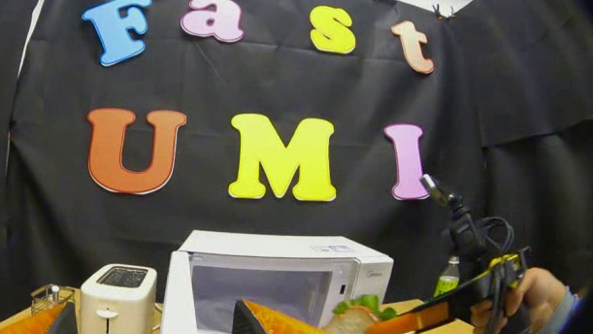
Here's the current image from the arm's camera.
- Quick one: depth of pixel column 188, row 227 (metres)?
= 0.87
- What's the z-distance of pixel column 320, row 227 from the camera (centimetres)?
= 99
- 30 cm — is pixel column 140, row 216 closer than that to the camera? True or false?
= False
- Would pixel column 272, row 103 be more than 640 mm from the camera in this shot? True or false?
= True
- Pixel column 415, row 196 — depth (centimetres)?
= 110
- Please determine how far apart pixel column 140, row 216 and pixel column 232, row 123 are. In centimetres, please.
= 44
